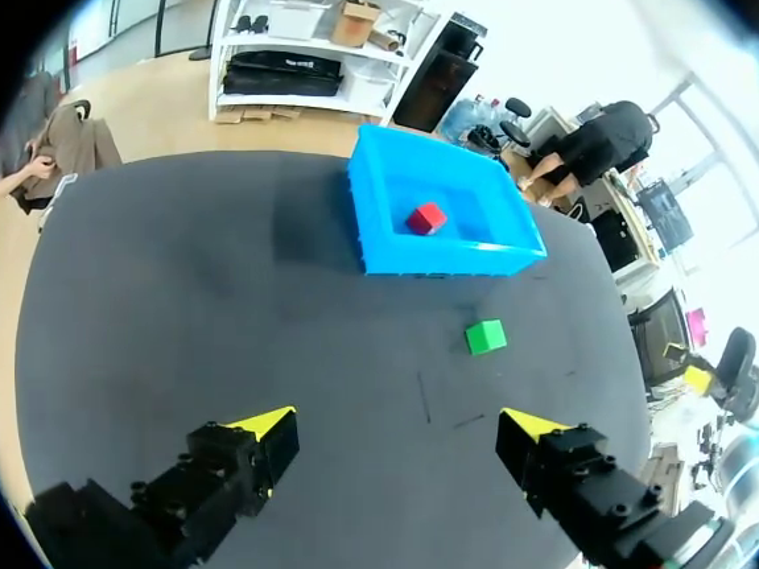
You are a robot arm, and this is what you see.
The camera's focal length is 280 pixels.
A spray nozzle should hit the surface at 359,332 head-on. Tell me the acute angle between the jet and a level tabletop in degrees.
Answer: About 90°.
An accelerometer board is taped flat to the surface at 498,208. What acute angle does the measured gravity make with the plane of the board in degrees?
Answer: About 2°.
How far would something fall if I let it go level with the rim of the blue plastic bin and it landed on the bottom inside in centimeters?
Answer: About 7 cm.
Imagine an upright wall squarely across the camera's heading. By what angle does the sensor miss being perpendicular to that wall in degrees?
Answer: About 34°.
